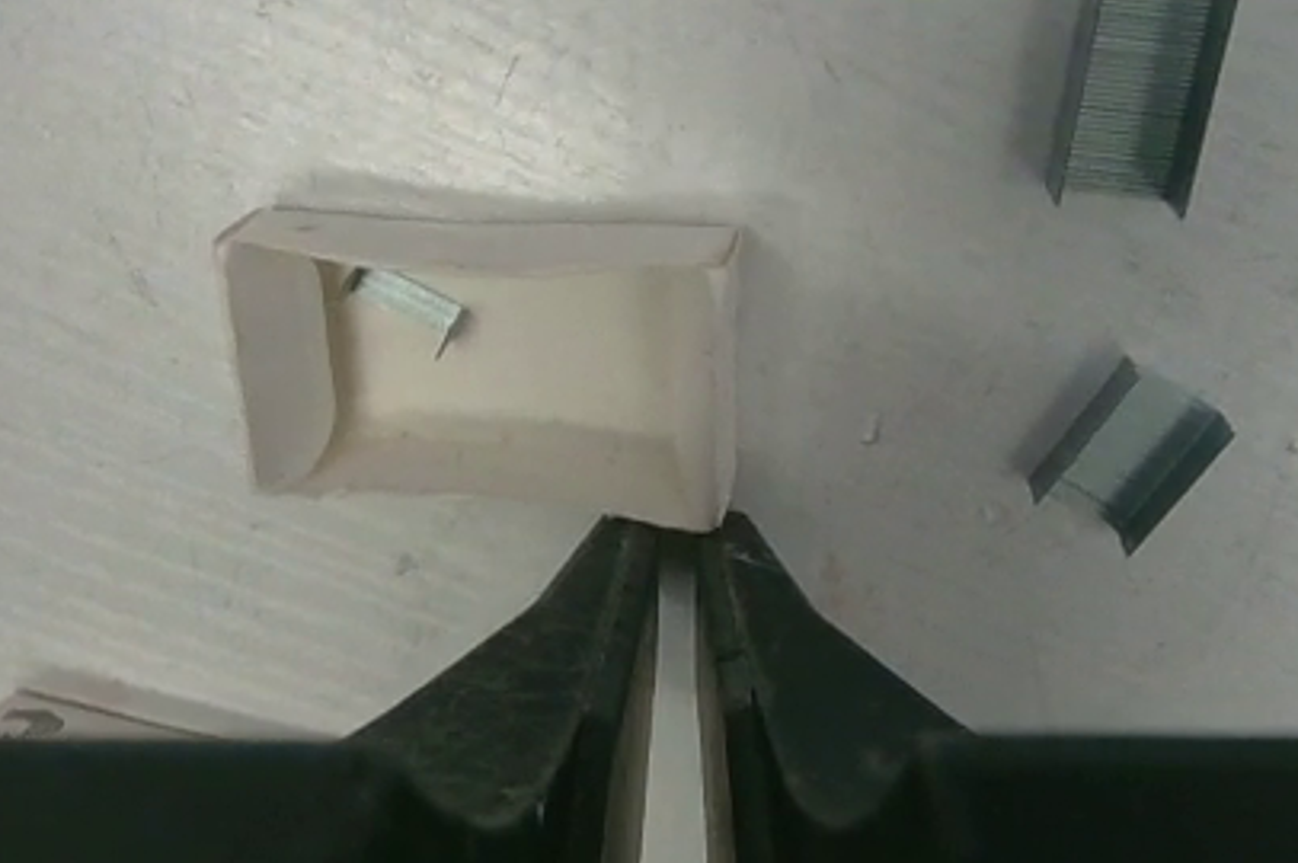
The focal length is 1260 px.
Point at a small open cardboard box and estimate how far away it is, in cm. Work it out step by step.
Position in the image: (522, 429)
Edges: (233, 354), (737, 378)
Size in pixels = sqrt((737 - 233)^2 + (378 - 354)^2) = 505 px
Physical size: about 5.6 cm
Distance from the camera = focal length * physical size / size in pixels = 1260 * 5.6 / 505 = 14.0 cm
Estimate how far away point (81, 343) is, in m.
0.15
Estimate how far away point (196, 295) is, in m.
0.15
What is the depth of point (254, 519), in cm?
15.7
